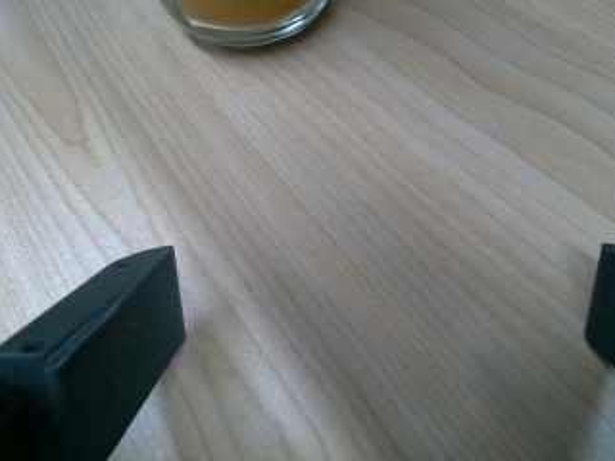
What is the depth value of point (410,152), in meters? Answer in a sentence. Looking through the camera, point (410,152) is about 0.13 meters away.
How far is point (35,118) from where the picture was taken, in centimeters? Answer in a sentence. Measured from the camera, point (35,118) is 15 centimeters away.
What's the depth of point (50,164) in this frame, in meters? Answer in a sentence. Along the camera's viewing axis, point (50,164) is 0.14 meters out.
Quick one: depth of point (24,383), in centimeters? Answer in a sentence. The camera is separated from point (24,383) by 5 centimeters.
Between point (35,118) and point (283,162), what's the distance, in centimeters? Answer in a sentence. A string stretched from point (35,118) to point (283,162) would measure 9 centimeters.
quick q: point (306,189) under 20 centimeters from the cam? Yes
